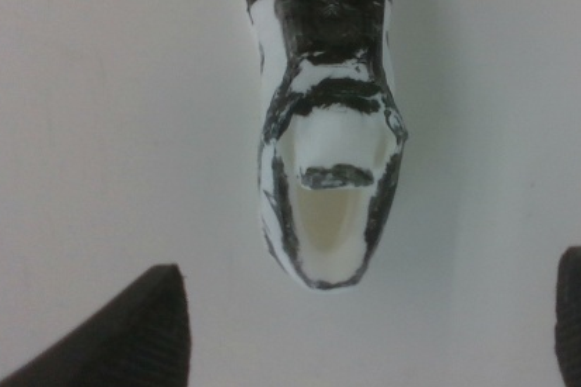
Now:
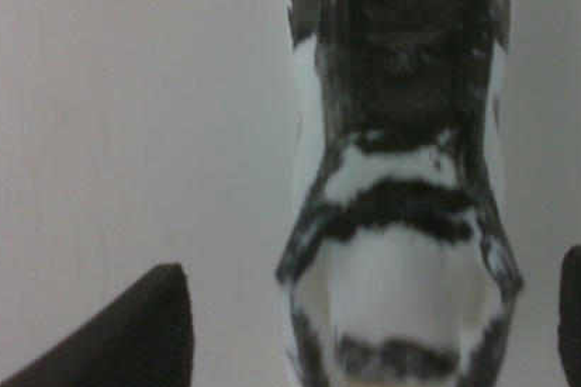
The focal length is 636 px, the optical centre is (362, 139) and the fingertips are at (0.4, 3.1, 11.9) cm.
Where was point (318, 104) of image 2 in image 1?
[280, 36]
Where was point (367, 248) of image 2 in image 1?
[319, 117]
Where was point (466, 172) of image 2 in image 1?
[374, 72]
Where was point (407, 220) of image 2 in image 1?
[342, 101]
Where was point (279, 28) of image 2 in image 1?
out of view
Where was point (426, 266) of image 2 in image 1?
[354, 126]
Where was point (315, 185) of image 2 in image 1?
[283, 84]
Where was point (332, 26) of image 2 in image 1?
out of view
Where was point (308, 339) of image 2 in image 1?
[281, 179]
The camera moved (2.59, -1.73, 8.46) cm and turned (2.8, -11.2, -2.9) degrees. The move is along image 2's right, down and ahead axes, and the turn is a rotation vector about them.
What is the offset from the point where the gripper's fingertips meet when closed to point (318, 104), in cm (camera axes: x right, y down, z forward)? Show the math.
Same point in image 1: (280, 36)
Lens distortion: small
With the camera's turn undone = (280, 36) rotated by (-2.8, 11.2, 2.9) degrees = (409, 67)
Shift in x = 409 − 318 = 91 px
Pixels from centre = 409 − 362 = 47 px
Depth = (focal length × move right − pixels from centre × move ahead) / shift = (636 × 2.59 − 47 × 8.46) / 91 = (1647.24 − 397.62) / 91 = 1249.62 / 91 = 13.7 cm
Right of the camera = (x − centre x) × depth / focal length = (318 − 362) × 13.7 / 636 = -0.9 cm
Down from the camera = (y − centre y) × depth / focal length = (104 − 139) × 13.7 / 636 = -0.8 cm
From the fingertips = (right, down, depth) − fingertips = (-0.9, -0.8, 13.7) − (0.4, 3.1, 11.9) = (-1.3, -3.9, 1.8) cm
If I closed now, would that point be between the fingertips? no
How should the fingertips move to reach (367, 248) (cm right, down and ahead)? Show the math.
Same point in image 1: (319, 117)
Lens distortion: small
With the camera's turn undone = (319, 117) rotated by (-2.8, 11.2, 2.9) degrees = (444, 149)
Shift in y = 149 − 248 = -99 px
Pixels from centre = 149 − 139 = 10 px
Depth = (focal length × move down − pixels from centre × move ahead) / shift = (636 × (-1.73) − 10 × 8.46) / (-99) = (-1100.28 − 84.6) / (-99) = -1184.88 / (-99) = 12.0 cm
Right of the camera = (x − centre x) × depth / focal length = (367 − 362) × 12.0 / 636 = 0.1 cm
Down from the camera = (y − centre y) × depth / focal length = (248 − 139) × 12.0 / 636 = 2.1 cm
From the fingertips = (right, down, depth) − fingertips = (0.1, 2.1, 12.0) − (0.4, 3.1, 11.9) = (-0.3, -1.0, 0.1) cm
If I closed now, would that point be between the fingertips? maybe
